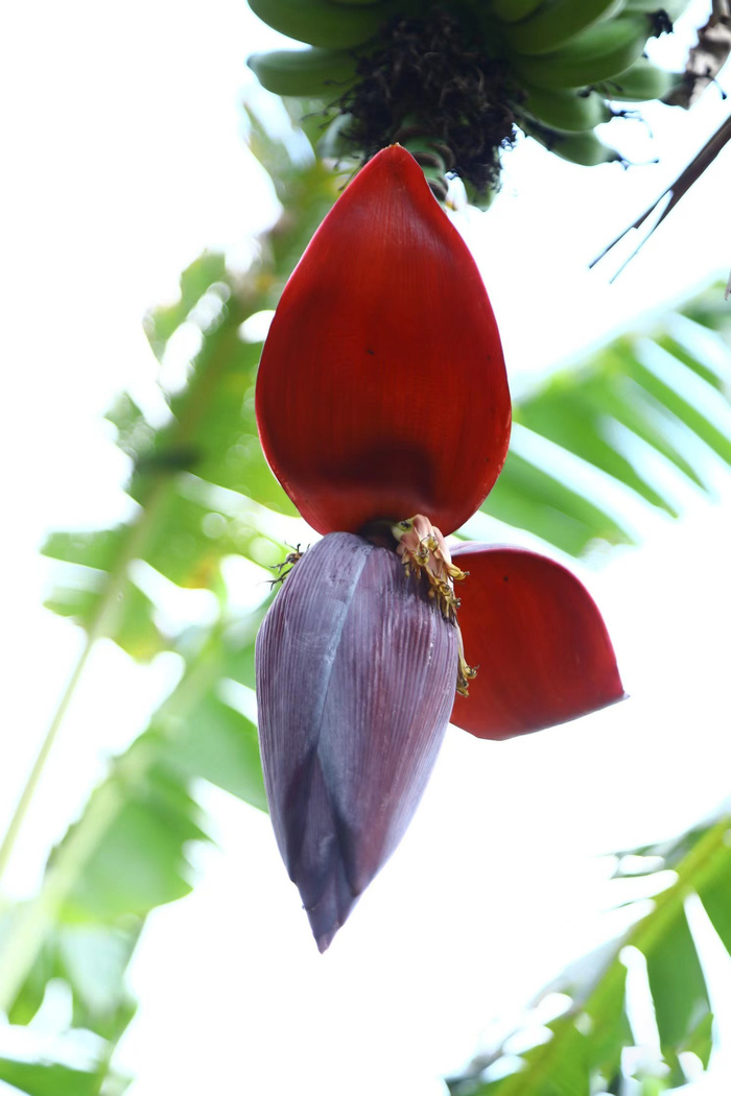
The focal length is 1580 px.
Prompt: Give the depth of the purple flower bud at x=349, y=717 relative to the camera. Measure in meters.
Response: 0.696 meters

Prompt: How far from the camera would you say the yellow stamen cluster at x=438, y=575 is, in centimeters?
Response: 75.3 centimeters

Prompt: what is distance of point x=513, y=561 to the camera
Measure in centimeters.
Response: 81.6 centimeters

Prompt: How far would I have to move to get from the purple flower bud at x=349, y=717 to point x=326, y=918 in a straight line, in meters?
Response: 0.087 meters

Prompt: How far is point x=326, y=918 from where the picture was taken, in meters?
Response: 0.681 meters

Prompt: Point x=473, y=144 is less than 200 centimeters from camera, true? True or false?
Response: true

